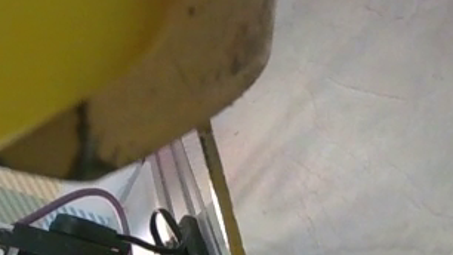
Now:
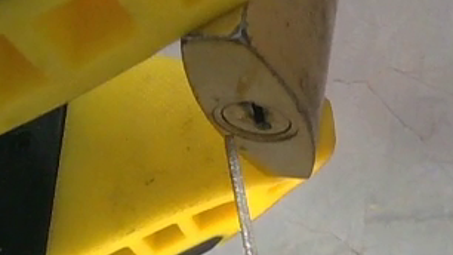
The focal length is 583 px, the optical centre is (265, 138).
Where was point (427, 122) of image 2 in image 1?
out of view
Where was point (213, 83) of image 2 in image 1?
moved
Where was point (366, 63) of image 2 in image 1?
out of view
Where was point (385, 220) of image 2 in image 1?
out of view
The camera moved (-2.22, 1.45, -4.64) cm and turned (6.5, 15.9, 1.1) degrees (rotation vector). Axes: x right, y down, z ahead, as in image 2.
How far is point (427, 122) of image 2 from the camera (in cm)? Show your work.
Same point in image 1: out of view, so can't triangulate
Depth ≈ 29.8 cm
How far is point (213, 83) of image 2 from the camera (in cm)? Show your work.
Same point in image 1: it moved, so can't triangulate
Depth ≈ 8.7 cm
